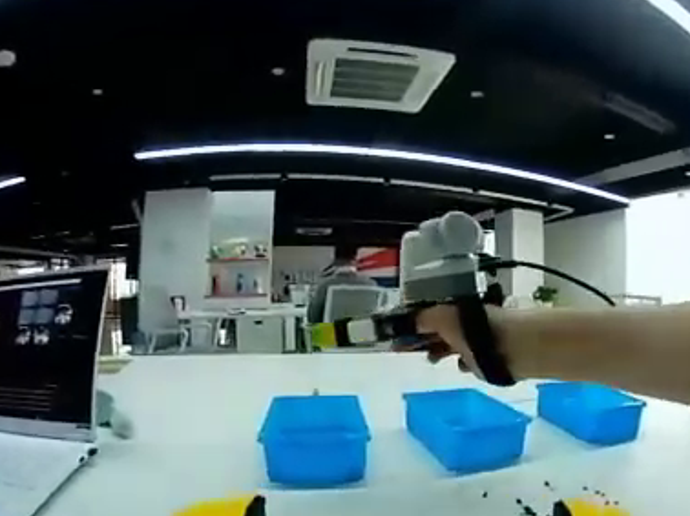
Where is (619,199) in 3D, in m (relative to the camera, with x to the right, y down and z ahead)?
(3.546, -0.952, 4.122)

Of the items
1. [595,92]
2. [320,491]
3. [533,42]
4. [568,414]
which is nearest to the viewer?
[320,491]

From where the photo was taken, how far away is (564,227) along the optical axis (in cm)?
491.9

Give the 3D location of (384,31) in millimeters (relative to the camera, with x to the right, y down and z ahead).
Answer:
(194, -1486, 2181)

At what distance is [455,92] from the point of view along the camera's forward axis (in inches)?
112.18

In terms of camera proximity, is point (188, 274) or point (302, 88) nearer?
point (302, 88)

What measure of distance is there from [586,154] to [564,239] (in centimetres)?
170.6

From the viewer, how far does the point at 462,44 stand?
88.03 inches

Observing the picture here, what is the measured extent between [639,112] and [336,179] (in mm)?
3541

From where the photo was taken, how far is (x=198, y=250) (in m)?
4.451

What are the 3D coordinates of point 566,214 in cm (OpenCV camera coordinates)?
(318.5, -76.4, 495.3)

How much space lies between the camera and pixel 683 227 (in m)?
3.358

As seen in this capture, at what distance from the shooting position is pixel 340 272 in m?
2.952

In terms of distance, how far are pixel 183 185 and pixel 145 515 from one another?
492.1 centimetres

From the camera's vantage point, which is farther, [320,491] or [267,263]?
[267,263]

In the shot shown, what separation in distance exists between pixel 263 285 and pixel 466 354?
3.906 meters

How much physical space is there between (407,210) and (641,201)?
3.237 meters

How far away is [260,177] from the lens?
15.616ft

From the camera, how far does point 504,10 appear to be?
181.8 centimetres

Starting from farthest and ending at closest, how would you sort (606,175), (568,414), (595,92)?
(606,175) > (595,92) > (568,414)

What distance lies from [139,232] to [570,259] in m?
5.800

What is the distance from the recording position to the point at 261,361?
3.395ft

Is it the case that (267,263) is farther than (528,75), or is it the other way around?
(267,263)
